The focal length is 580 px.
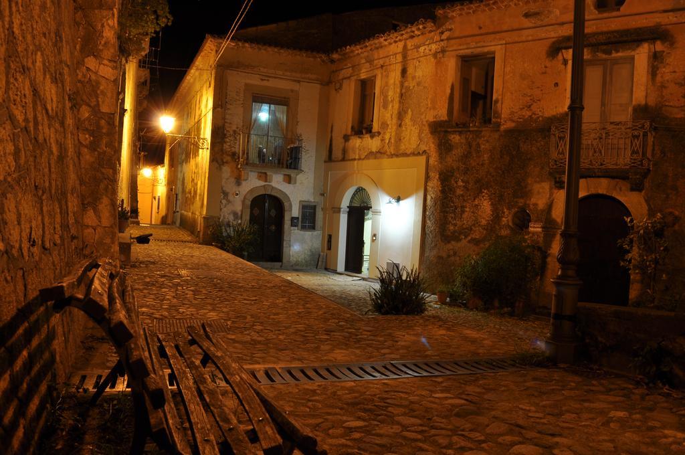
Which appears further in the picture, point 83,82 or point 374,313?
point 374,313

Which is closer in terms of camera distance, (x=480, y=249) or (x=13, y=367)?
(x=13, y=367)

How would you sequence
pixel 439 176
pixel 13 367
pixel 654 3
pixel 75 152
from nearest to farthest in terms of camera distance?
pixel 13 367, pixel 75 152, pixel 654 3, pixel 439 176

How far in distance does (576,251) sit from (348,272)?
41.1 ft

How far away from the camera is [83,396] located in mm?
4227

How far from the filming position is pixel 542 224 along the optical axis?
1342cm

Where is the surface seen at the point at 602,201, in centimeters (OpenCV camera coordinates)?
(583, -58, 1305)

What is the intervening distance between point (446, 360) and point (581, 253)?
7.75 metres

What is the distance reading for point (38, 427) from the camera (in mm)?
3236

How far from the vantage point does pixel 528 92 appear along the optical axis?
45.8 ft

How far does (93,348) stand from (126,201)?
16.7 m

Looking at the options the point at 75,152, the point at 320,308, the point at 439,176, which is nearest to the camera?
the point at 75,152

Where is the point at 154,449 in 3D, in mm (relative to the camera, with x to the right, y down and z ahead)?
(-1117, 1319, 3449)

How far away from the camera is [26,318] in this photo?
3.17 metres

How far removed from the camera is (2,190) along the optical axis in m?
2.86

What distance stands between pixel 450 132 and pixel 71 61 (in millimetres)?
11125

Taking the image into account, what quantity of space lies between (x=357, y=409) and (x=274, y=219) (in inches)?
640

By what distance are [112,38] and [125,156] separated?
13.0 m

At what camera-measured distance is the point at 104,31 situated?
20.3 feet

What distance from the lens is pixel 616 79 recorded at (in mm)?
13086

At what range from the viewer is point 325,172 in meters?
20.6

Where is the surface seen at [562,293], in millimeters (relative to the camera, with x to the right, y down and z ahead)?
(2619, 785, 6934)

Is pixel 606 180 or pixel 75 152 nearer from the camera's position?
pixel 75 152
